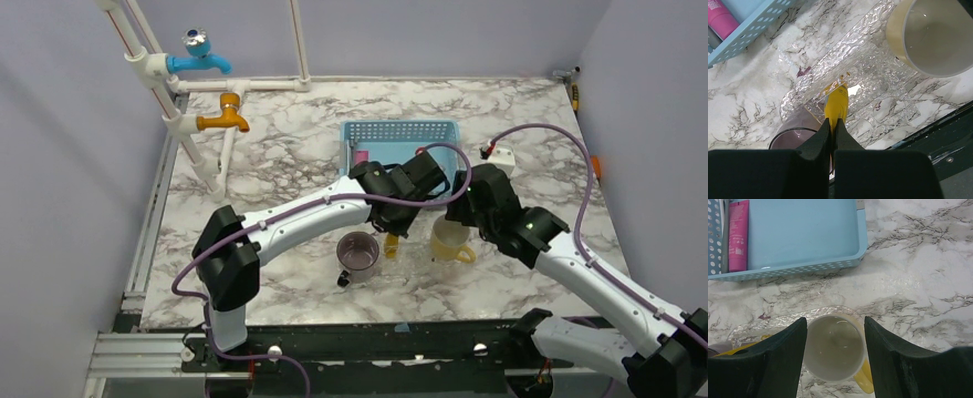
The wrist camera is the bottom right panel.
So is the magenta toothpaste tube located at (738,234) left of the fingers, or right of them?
left
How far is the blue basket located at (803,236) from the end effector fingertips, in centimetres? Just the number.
22.4
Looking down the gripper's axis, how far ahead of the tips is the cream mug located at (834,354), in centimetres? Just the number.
1.9
